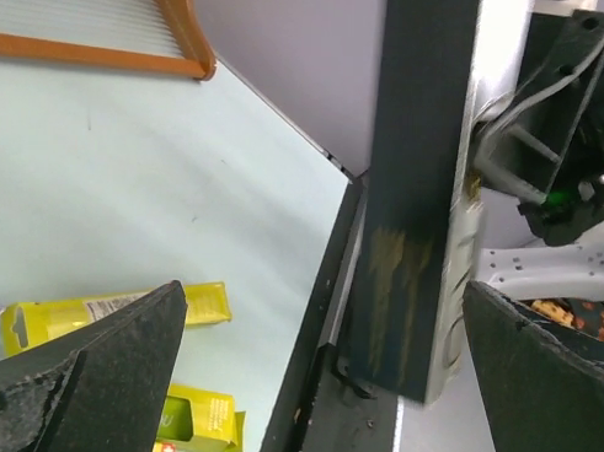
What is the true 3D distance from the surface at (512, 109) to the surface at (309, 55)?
569 mm
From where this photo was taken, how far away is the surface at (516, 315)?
110 mm
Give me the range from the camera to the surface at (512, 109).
207 mm
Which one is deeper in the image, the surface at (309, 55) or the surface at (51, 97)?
the surface at (309, 55)
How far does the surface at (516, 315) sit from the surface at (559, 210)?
289 mm
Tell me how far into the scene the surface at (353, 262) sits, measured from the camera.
651 mm
